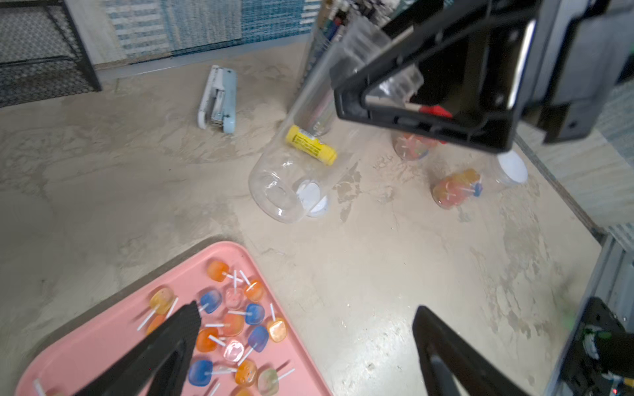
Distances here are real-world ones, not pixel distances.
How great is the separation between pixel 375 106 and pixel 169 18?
390 mm

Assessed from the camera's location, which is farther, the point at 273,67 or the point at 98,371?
the point at 273,67

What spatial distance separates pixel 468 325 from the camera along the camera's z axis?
33.6cm

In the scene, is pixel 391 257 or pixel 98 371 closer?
pixel 98 371

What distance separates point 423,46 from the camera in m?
0.090

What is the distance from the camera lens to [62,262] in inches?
9.08

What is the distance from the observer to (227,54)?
39.6 cm

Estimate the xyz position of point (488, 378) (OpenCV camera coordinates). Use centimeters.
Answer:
(4.9, 4.7, 5.9)

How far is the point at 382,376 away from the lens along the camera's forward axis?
0.278m

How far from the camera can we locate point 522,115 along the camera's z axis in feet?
0.313

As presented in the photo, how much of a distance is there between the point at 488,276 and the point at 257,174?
1.378 ft

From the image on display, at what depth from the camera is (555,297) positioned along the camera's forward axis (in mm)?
406

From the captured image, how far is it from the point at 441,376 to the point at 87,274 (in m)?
0.318

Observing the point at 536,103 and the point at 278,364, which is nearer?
the point at 536,103

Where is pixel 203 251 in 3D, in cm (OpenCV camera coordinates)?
(-11.9, 6.5, 25.8)

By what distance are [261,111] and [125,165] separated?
0.200 m

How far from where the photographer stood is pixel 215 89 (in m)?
0.323
